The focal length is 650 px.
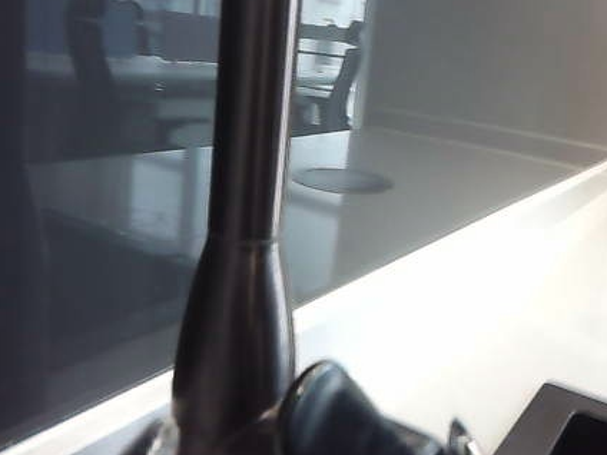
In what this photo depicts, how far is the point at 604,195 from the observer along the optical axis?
105.4cm

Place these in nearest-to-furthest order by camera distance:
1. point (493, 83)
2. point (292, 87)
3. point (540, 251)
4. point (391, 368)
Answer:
point (292, 87) → point (391, 368) → point (493, 83) → point (540, 251)

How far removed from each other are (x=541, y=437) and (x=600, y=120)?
2.435ft

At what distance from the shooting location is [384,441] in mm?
156

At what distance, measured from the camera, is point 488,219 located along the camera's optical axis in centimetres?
65.0

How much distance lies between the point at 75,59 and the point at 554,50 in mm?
616

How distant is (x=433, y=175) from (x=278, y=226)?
34.3 centimetres

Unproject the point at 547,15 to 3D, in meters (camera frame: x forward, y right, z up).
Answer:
(0.676, 0.266, 0.232)

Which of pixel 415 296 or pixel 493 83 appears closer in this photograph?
pixel 415 296

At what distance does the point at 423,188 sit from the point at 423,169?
0.053ft

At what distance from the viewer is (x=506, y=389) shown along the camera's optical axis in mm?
424

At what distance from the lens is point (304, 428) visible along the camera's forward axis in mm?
131

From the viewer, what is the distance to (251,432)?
0.704 feet

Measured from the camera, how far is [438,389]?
0.421 m

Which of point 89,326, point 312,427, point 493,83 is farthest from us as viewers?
point 493,83

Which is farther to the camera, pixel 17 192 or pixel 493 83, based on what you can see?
pixel 493 83

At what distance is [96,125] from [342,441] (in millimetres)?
175

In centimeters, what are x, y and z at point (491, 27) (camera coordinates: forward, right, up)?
(56.7, 17.0, 18.1)

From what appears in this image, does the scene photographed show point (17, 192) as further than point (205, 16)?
No

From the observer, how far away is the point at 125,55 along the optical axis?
0.268 m

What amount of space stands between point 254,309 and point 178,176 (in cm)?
11.4

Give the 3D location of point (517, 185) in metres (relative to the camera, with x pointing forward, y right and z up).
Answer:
(0.712, 0.241, 0.047)

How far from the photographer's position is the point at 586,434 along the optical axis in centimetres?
38.1
